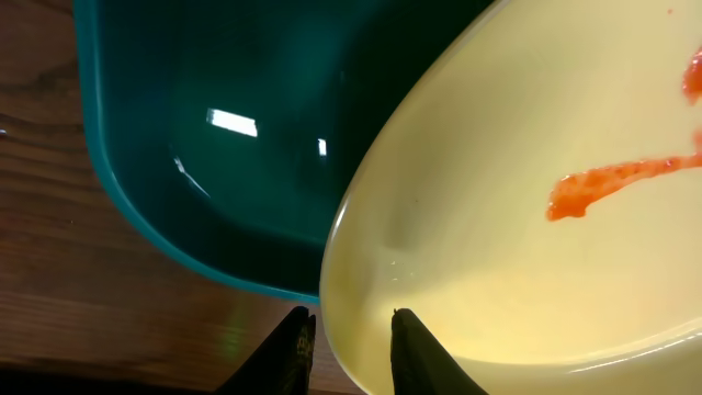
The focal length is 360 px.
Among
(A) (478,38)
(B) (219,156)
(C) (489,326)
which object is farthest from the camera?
(C) (489,326)

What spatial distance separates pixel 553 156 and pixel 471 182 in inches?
0.85

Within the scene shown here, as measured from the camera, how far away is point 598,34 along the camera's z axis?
0.07 meters

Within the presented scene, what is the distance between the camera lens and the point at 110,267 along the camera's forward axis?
13.2 cm

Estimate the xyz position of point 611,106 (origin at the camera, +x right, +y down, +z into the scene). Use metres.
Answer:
(0.061, -0.022, 0.083)

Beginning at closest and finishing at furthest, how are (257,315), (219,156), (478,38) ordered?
(478,38)
(219,156)
(257,315)

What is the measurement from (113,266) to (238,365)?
0.297 ft

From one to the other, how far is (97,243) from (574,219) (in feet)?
0.51

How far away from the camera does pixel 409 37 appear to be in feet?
0.27

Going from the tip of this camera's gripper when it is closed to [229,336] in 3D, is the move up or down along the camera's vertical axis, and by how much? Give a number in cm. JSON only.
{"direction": "down", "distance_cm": 3.2}

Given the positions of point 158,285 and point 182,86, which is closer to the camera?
point 182,86

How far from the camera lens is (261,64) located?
84mm

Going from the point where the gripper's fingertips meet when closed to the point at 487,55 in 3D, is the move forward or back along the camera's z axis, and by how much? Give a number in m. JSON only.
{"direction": "back", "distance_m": 0.020}

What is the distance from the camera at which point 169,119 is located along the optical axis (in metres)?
0.09

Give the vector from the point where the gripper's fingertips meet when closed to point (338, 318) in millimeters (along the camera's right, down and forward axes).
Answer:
(-3, 1, 6)

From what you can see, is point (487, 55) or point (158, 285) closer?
point (487, 55)

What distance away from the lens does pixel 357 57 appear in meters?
0.08

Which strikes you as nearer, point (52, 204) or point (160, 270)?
point (52, 204)

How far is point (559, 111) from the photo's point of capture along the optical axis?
3.28 inches

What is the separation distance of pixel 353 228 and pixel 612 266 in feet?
0.29

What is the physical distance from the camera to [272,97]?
9.0 cm

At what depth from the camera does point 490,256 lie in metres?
0.11

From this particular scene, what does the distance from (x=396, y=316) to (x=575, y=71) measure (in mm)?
70

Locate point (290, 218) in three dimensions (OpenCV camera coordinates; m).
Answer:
(-0.021, 0.007, 0.117)

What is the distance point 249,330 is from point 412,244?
0.10 m

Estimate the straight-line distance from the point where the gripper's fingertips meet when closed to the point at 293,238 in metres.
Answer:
0.04

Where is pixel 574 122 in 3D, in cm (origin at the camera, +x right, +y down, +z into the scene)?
(5.3, -1.8, 8.5)
